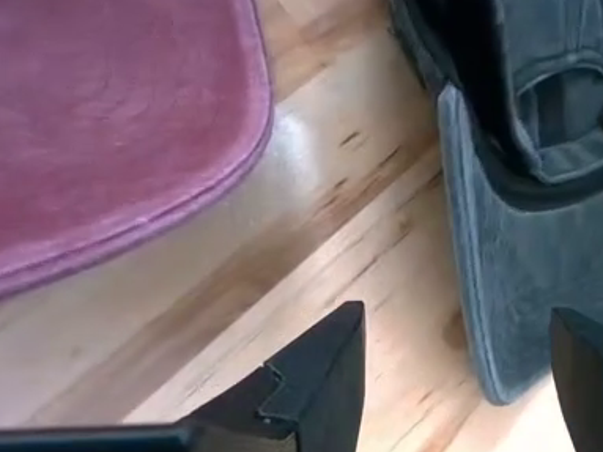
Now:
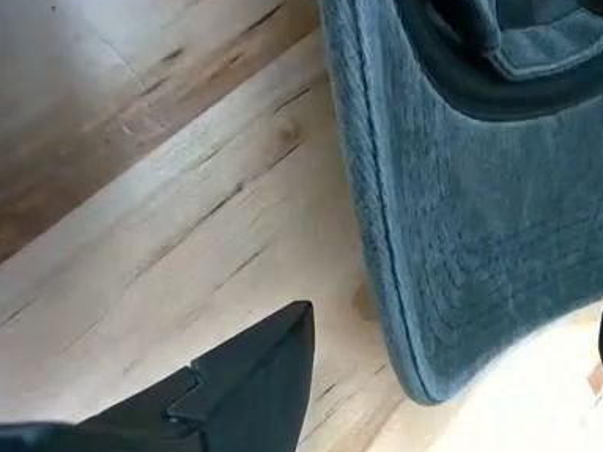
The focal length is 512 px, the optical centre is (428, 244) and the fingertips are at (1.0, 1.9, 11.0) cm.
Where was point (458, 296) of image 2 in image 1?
[516, 331]
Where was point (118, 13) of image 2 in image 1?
[314, 162]
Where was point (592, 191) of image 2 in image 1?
out of view
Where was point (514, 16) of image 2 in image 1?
[551, 136]
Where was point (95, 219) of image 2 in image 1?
[295, 282]
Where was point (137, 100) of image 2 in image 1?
[321, 209]
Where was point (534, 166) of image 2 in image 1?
[568, 239]
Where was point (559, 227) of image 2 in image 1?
[589, 281]
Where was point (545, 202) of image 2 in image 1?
[577, 264]
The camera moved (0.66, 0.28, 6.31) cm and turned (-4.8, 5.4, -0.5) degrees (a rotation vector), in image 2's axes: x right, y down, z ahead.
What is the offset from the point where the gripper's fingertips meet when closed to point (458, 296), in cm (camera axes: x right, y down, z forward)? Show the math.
In image 1: (516, 331)
Lens distortion: small
Without the rotation = (516, 331) rotated by (4.8, -5.4, 0.5) degrees = (466, 287)
Disparity in y = 287 - 296 = -9 px, too small to triangulate
Estimated depth ≈ 13.4 cm
Right of the camera = (x - centre x) * depth / focal length = (458 - 428) * 13.4 / 512 = 0.8 cm
Down from the camera = (y - centre y) * depth / focal length = (296 - 244) * 13.4 / 512 = 1.4 cm
Offset = (right, down, depth) - fingertips = (0.8, 1.4, 13.4) - (1.0, 1.9, 11.0) = (-0.2, -0.5, 2.4) cm
Between the fingers? no
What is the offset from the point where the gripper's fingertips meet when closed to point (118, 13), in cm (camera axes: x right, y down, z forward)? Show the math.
In image 1: (314, 162)
Lens distortion: small
Without the rotation = (314, 162) rotated by (4.8, -5.4, 0.5) degrees = (261, 113)
Disparity in x = 261 - 118 = 143 px
Pixels from centre = 261 - 428 = -167 px
Depth = (focal length * move right - pixels from centre * move ahead) / disparity = (512 * 0.66 - (-167) * 6.31) / 143 = (337.92 - (-1053.77)) / 143 = 1391.69 / 143 = 9.7 cm
Right of the camera ≈ -6.0 cm
Down from the camera ≈ -4.5 cm
Offset = (right, down, depth) - fingertips = (-6.0, -4.5, 9.7) - (1.0, 1.9, 11.0) = (-7.0, -6.4, -1.3) cm
Between the fingers? no
